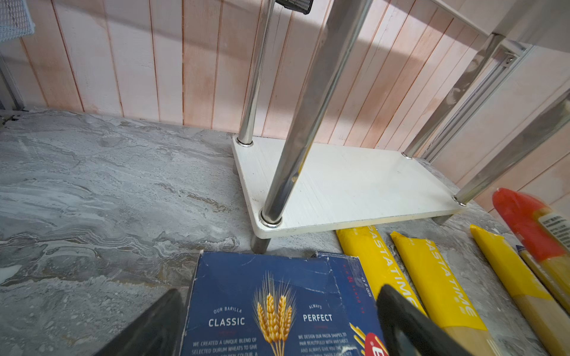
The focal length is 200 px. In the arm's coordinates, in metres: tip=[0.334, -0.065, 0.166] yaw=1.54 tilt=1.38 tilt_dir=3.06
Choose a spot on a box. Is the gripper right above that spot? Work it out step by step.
Box: at (262, 308)
Going straight down, the gripper lands at: (250, 348)
Offset right in the image: about 0.007 m
Offset up in the image: about 0.026 m
Image right, in the arm's axes = (cos(yaw), sin(yaw)) = (cos(1.54), sin(1.54)) = (0.031, 1.000)
Image up, in the arm's axes = (-sin(yaw), cos(yaw)) = (-1.000, 0.031)
Move = offset right * image right + offset up * image up = 0.007 * (0.031, 1.000) + 0.026 * (-1.000, 0.031) = (-0.026, 0.008) m
Target = tip + move = (0.334, -0.065) + (-0.026, 0.008) = (0.308, -0.057) m
Length of the move = sqrt((-0.026)^2 + 0.008^2) = 0.027 m
Lined up (within 0.02 m)? 0.027 >= 0.02, so no
